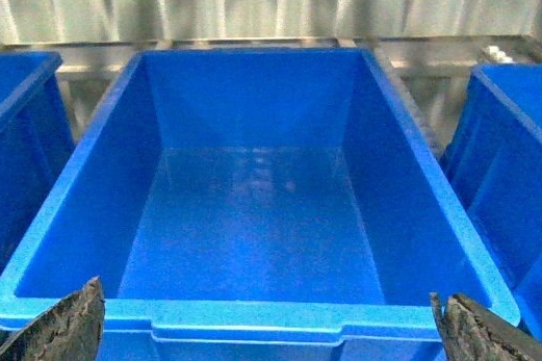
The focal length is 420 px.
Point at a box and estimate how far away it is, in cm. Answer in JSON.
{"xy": [247, 317], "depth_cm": 26.3}
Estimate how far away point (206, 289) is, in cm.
50.5
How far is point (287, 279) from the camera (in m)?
0.51
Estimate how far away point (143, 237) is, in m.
0.57
